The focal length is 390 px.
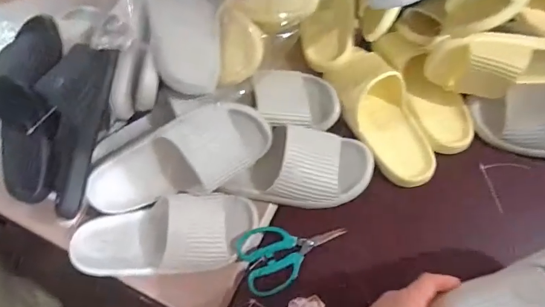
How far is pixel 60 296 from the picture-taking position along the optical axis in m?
0.868

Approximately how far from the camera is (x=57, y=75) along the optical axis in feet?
1.611

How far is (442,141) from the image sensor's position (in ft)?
1.970

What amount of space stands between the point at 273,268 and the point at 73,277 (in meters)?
0.599

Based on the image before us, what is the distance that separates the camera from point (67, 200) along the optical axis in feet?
1.618

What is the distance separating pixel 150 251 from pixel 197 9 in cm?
34.6

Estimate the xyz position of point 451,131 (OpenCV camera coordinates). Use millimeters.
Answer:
(283, -35, 608)

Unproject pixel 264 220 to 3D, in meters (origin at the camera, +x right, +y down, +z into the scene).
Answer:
(-0.011, 0.101, 0.575)

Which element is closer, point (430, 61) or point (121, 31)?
point (121, 31)

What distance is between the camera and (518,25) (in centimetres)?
61.6

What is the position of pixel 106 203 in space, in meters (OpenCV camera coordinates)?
(-0.228, 0.069, 0.527)

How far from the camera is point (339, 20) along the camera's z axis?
25.36 inches

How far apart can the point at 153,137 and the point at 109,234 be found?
15.1cm

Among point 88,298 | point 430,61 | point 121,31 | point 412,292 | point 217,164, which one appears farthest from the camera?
point 88,298

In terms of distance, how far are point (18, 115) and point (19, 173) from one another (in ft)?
0.265

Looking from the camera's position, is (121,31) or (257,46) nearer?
(121,31)

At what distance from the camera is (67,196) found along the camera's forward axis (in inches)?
19.43

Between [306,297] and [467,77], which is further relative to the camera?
[467,77]

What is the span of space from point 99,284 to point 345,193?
2.236 feet

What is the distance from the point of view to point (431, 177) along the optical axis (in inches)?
22.70

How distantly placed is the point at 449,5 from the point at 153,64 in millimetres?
444

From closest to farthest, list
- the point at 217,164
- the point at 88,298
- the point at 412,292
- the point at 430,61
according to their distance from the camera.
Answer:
the point at 412,292, the point at 217,164, the point at 430,61, the point at 88,298

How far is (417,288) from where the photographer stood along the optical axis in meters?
0.358
